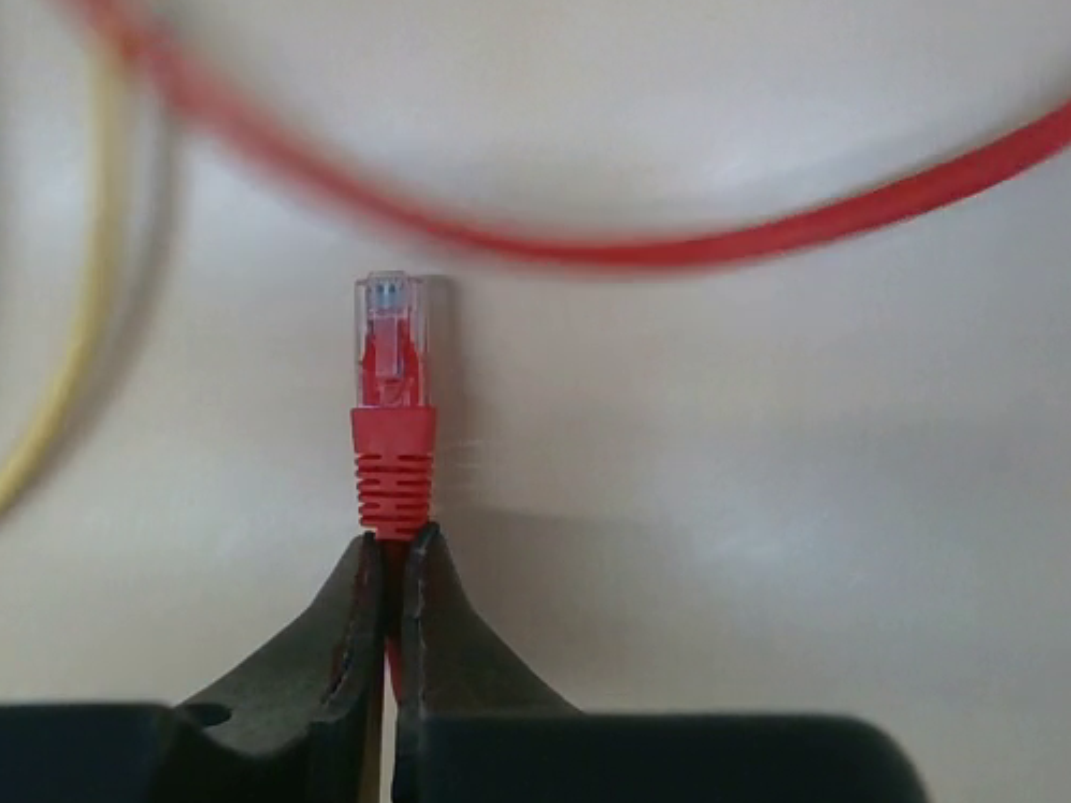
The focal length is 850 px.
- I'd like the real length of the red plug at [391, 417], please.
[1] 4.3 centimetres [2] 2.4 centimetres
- [1]
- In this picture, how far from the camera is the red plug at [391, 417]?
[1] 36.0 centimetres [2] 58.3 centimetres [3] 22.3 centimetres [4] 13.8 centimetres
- [4]
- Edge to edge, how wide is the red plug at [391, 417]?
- 1.2 centimetres
